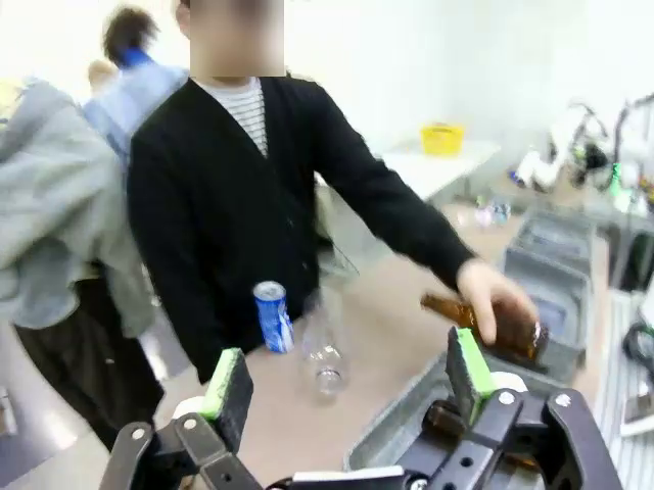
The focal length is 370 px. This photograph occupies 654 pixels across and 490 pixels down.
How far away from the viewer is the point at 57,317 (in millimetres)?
657

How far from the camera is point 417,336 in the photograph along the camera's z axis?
2.277 feet

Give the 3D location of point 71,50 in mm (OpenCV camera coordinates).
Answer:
(-1623, -1267, 1693)

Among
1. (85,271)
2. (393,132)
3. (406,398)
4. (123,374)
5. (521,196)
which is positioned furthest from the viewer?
(393,132)

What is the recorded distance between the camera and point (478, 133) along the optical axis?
10.398 feet

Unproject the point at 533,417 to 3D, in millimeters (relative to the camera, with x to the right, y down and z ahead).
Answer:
(59, 47, 87)

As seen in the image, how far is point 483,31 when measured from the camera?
266.8cm

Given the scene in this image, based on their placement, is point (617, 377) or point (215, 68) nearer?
point (215, 68)

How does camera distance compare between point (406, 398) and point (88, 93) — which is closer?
point (406, 398)

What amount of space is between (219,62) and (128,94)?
2.937ft

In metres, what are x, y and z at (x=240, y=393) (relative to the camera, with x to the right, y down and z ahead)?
(-0.032, 0.052, 0.127)

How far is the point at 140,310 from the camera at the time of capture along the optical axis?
830 mm

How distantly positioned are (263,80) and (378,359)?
0.541 metres

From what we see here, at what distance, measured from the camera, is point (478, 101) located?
9.933 feet

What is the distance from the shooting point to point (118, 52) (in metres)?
1.098

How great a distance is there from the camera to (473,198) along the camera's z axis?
3.191 meters

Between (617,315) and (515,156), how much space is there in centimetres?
261.3

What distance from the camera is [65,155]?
0.485 m

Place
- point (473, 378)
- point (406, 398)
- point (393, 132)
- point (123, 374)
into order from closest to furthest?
1. point (473, 378)
2. point (406, 398)
3. point (123, 374)
4. point (393, 132)

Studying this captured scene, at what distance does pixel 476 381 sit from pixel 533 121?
3.449 m

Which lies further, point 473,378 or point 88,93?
point 88,93

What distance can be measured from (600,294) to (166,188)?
970 mm

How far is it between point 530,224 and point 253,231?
857mm
